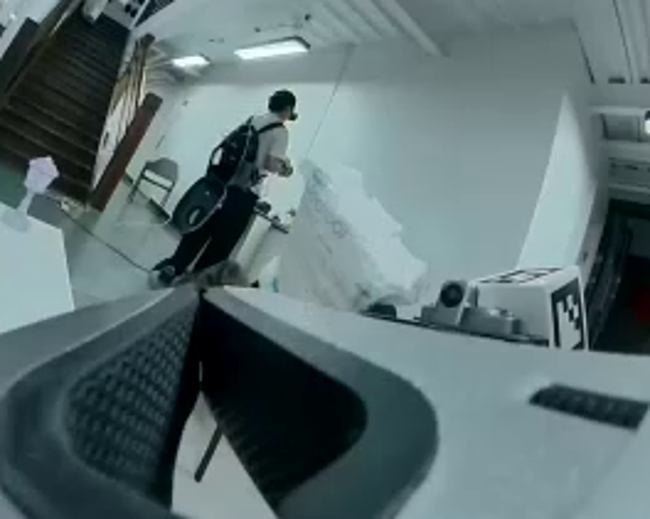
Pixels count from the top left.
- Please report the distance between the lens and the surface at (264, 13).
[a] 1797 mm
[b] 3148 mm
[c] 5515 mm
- [b]
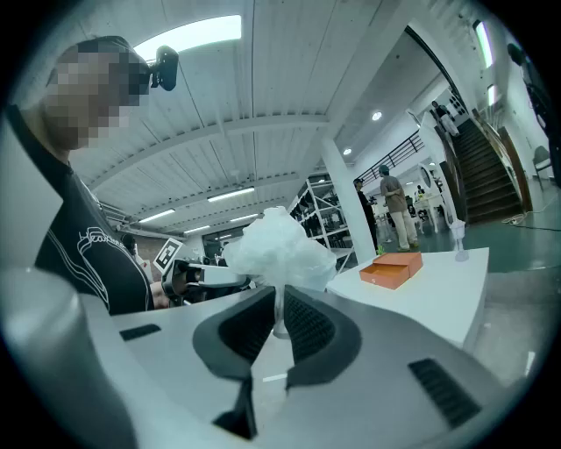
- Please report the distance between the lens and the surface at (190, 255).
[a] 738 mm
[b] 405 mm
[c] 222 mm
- [c]
